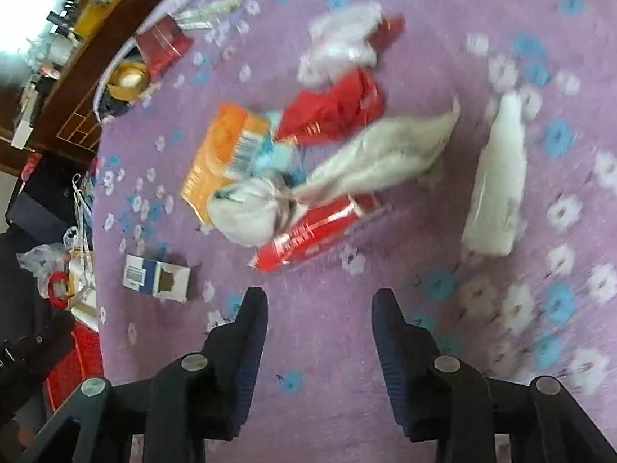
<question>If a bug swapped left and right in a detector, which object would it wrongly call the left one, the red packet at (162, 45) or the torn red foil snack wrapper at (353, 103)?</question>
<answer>the torn red foil snack wrapper</answer>
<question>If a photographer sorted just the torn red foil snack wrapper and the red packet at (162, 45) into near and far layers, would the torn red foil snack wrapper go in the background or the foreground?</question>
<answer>the foreground</answer>
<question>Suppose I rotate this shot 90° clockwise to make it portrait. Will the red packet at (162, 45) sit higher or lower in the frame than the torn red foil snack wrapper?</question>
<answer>higher</answer>
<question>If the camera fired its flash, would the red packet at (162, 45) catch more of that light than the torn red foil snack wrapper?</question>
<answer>no</answer>
